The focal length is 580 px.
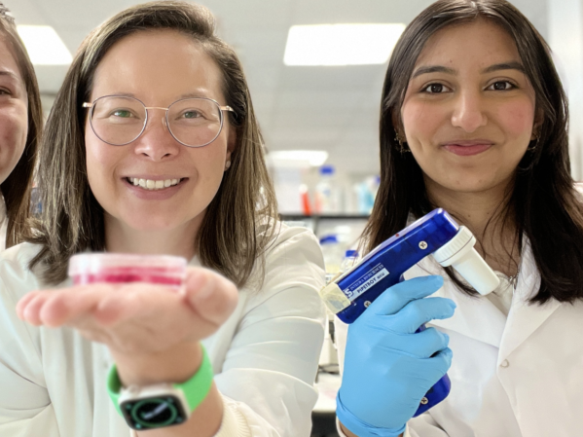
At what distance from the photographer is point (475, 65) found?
114 centimetres

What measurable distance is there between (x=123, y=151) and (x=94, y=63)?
0.65 ft

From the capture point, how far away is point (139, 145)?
87 centimetres

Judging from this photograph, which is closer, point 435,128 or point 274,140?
point 435,128

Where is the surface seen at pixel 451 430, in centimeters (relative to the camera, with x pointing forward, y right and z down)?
(117, 31, 42)

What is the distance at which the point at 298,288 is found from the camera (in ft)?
3.20

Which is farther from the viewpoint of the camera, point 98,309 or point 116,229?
point 116,229

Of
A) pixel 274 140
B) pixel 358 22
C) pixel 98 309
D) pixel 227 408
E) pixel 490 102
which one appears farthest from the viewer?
pixel 274 140

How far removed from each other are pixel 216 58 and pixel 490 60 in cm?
52

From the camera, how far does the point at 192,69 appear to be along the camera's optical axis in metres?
0.93

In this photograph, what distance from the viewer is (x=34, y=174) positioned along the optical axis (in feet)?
4.24

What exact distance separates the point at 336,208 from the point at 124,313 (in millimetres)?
4232

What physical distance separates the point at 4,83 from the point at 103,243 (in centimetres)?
43

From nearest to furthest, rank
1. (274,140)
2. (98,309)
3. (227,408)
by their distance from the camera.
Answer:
(98,309) → (227,408) → (274,140)

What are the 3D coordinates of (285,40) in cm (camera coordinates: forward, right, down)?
(463, -5, -142)

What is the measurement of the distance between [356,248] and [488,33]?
1.74 feet

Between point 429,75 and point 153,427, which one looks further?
point 429,75

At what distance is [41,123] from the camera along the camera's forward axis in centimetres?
133

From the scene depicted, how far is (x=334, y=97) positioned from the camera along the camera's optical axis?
615cm

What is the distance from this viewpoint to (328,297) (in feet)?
2.85

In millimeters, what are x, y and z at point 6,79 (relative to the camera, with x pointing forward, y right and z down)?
(1157, -592, -290)

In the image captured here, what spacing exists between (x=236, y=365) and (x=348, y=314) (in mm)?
196

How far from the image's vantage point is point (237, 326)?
96 cm
